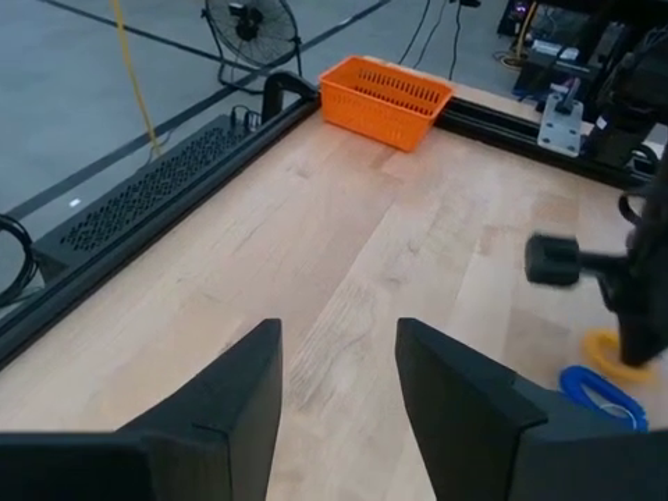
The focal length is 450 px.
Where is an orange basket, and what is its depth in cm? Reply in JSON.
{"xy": [393, 89], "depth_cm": 62.3}
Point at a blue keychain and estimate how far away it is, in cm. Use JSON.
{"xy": [578, 377], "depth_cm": 33.5}
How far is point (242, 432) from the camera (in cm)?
6.4
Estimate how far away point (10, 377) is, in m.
0.29
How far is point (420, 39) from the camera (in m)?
3.37
